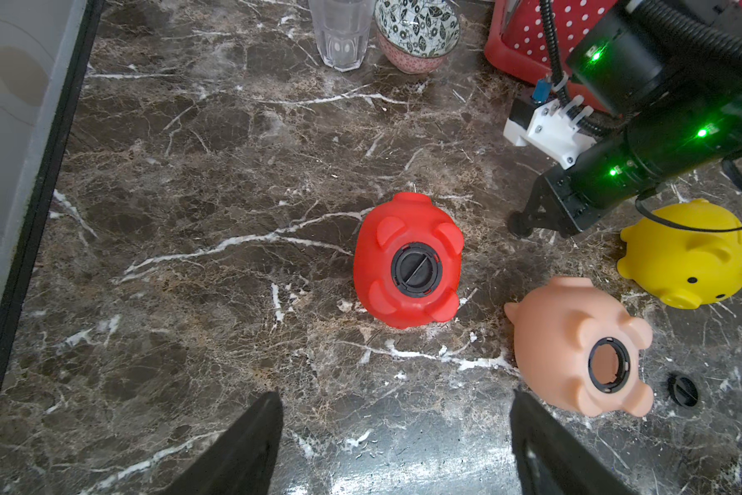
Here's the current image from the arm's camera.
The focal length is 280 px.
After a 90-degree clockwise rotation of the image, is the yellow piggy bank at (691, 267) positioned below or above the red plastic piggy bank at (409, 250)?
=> below
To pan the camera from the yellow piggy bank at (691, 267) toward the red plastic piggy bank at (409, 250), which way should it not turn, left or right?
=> right
